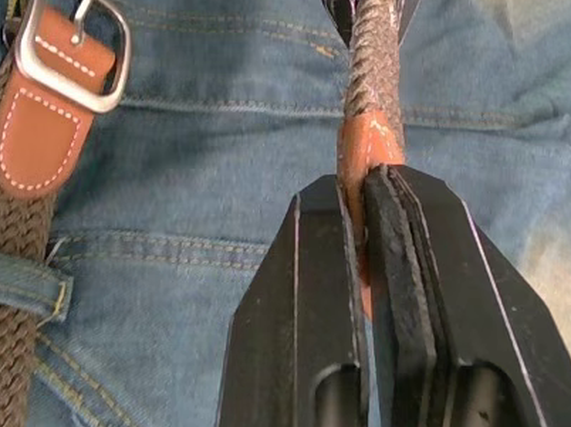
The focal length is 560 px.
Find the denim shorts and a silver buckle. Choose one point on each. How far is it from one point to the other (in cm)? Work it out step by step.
Denim shorts: at (531, 40), depth ≈ 36.0 cm
Silver buckle: at (29, 61), depth ≈ 17.2 cm
Offset in the image plane ≈ 22.6 cm
Depth offset = 36.0 - 17.2 = 18.8 cm
Straight-line distance = sqrt(offset in the image plane^2 + depth offset^2) = sqrt(22.6^2 + 18.8^2) = 29.4 cm
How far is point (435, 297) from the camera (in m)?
0.064
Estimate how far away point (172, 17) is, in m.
0.234
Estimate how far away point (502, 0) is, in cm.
35.4
